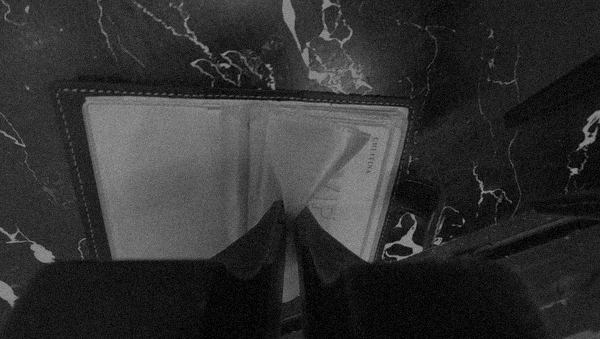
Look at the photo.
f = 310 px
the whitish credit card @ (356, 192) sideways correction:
3.5 cm right
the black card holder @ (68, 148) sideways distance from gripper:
9.8 cm left
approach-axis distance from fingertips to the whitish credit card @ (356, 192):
1.3 cm
